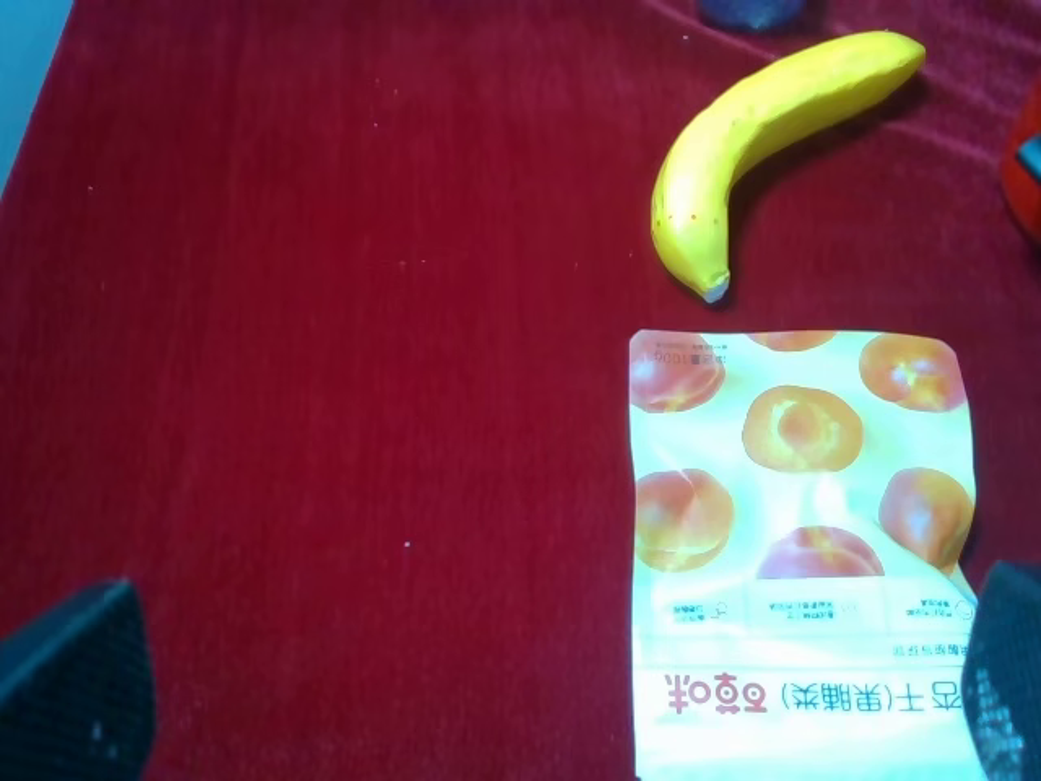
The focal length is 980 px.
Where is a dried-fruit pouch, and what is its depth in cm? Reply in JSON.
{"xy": [797, 539], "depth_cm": 36.2}
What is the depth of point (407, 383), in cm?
41.6
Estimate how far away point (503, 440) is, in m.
0.403
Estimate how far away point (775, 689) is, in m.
0.343
